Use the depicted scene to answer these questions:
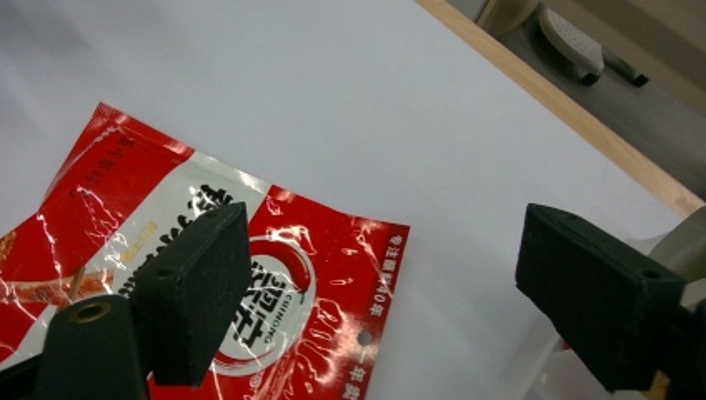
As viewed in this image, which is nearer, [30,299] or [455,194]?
[30,299]

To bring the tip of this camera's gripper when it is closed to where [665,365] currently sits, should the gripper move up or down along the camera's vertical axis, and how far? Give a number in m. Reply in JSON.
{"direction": "down", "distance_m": 0.023}

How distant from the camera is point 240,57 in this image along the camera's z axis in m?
0.317

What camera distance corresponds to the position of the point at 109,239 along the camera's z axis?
0.194 metres

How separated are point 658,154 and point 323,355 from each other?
6.009ft

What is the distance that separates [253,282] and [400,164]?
0.151 metres

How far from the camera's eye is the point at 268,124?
0.285 meters

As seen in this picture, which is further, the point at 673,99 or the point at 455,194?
the point at 673,99

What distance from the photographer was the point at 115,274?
0.189 m

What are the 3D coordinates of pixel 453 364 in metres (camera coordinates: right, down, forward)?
(0.063, 0.101, 0.222)

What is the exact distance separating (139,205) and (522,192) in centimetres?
29.2

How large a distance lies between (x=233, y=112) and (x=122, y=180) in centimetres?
10.1

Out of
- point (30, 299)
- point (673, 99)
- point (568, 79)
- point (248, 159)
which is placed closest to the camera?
point (30, 299)

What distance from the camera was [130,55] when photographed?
28.8 centimetres

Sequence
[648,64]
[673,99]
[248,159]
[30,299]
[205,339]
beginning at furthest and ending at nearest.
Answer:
[673,99] > [648,64] > [248,159] > [30,299] > [205,339]

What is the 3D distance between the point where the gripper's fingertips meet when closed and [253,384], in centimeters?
12.4

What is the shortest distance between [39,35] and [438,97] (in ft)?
1.101

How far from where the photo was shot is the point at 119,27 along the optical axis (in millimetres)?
301

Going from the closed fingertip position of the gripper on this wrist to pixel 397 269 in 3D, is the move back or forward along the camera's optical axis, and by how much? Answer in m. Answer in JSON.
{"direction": "forward", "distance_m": 0.110}

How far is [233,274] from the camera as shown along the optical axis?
89 mm

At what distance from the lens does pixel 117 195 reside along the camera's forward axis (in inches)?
8.09

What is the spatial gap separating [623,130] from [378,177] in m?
1.676

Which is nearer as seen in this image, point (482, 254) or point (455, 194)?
point (482, 254)

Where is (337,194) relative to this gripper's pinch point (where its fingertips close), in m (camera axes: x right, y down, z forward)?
(-0.020, -0.011, 0.154)

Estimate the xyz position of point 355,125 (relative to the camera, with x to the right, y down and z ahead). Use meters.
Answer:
(0.003, -0.063, 0.308)

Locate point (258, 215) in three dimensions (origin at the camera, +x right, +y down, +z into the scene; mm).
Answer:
(-61, 11, 239)

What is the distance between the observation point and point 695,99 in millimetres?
1082
